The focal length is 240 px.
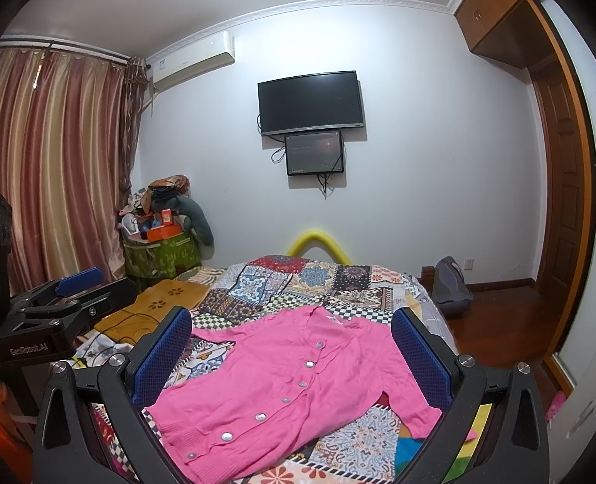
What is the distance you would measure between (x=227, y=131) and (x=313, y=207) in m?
0.909

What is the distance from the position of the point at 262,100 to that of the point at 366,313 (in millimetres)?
1569

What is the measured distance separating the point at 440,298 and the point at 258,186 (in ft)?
4.886

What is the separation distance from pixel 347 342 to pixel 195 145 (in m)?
1.905

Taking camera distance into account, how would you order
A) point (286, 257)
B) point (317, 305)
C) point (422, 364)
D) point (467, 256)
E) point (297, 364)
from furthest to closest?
point (467, 256) → point (286, 257) → point (317, 305) → point (297, 364) → point (422, 364)

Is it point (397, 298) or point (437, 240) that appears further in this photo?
point (437, 240)

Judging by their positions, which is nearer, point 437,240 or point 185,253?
point 437,240

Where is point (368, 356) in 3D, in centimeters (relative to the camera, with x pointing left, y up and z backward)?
(-14.3, -22.9, -42.5)

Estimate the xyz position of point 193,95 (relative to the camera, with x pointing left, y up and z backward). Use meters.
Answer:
(0.898, 1.282, -1.635)

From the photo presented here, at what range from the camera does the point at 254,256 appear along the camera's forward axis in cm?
188.0

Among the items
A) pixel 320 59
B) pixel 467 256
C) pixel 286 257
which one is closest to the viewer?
pixel 286 257

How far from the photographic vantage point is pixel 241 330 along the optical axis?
0.590 meters

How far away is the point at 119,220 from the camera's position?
5.321 ft

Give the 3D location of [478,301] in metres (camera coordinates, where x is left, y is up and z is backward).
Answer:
(-1.423, -0.459, -1.421)

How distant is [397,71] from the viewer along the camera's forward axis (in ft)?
4.227

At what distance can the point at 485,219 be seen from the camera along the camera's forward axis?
142.4cm

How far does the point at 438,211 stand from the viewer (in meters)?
1.502

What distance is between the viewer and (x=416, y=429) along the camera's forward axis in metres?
0.249

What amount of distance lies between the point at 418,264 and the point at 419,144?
2.871 ft

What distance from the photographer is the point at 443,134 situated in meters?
1.347

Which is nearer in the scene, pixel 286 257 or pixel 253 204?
pixel 286 257

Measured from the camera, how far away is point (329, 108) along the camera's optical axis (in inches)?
55.85

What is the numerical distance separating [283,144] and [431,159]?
1.080 metres
